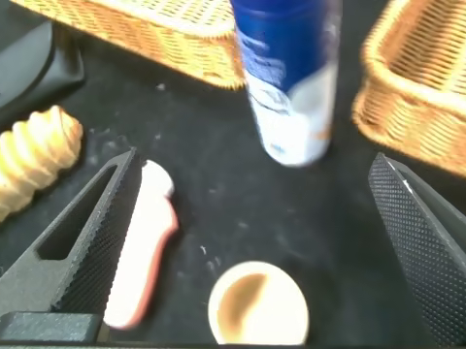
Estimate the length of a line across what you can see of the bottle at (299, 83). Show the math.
True size ≈ 4.8 cm
Edge pixels: (247, 83), (335, 83)
Apparent size = 335 − 247 = 88 px
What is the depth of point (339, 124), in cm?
25.0
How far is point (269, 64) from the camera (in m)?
0.147
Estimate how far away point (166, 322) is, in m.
0.225
